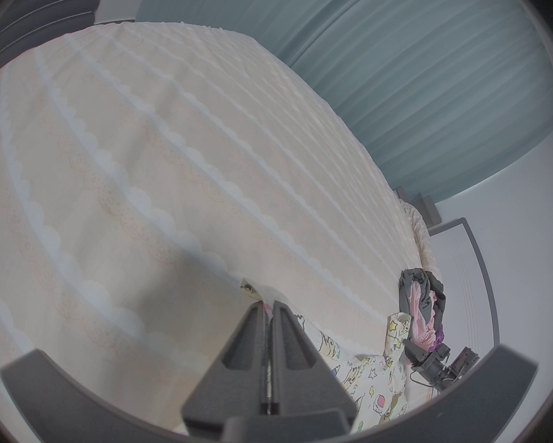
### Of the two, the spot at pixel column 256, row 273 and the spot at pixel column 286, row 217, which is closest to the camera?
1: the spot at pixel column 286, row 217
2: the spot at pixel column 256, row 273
2

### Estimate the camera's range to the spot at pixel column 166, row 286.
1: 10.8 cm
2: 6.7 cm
1

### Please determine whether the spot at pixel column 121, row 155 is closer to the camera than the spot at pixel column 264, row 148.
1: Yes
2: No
1

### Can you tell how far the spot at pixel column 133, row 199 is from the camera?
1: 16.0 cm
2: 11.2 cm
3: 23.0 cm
2

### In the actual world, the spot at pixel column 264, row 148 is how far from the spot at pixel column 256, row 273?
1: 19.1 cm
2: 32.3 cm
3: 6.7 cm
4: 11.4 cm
1

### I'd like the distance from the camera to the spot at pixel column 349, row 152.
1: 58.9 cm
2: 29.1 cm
1

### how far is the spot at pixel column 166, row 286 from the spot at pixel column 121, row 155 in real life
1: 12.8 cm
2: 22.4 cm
1

